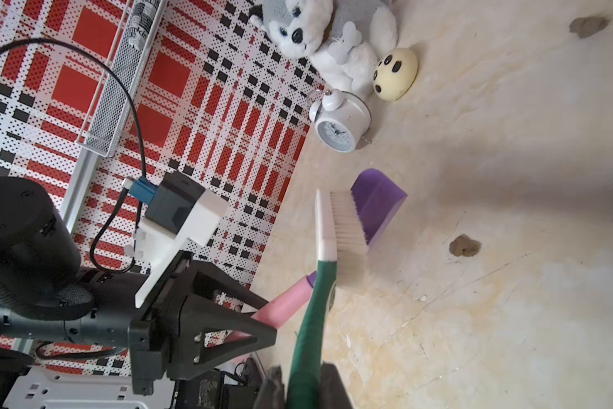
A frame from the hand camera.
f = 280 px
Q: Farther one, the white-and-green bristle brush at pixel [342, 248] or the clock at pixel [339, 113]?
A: The more distant is the clock.
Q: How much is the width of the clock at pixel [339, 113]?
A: 0.091 m, roughly.
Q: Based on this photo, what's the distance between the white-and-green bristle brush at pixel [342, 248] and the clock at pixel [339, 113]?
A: That's roughly 0.318 m.
